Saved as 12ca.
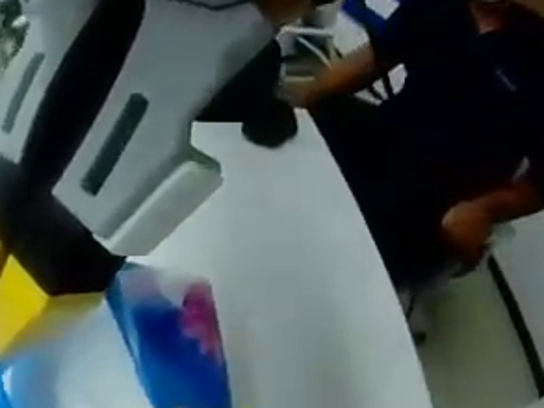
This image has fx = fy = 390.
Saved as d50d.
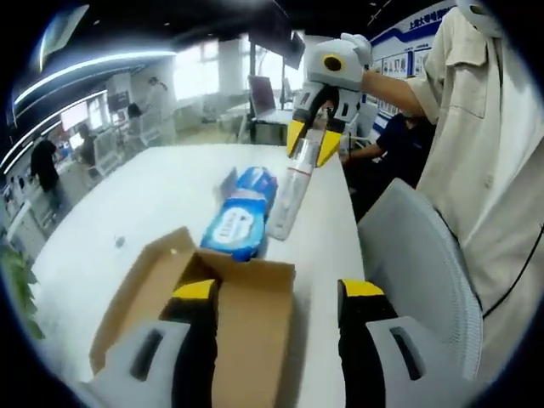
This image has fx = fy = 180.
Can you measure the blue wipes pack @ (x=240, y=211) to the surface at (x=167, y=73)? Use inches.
Looks like 215.1 inches.
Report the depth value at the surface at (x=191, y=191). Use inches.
That's 21.0 inches.
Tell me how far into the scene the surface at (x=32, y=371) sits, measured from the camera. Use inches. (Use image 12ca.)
Roughly 4.1 inches from the viewpoint.
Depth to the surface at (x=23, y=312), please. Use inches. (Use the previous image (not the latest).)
Approximately 3.4 inches.
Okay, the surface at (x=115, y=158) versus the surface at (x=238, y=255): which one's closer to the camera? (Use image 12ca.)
That would be the surface at (x=115, y=158).
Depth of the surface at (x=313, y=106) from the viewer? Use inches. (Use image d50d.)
Roughly 8.4 inches.
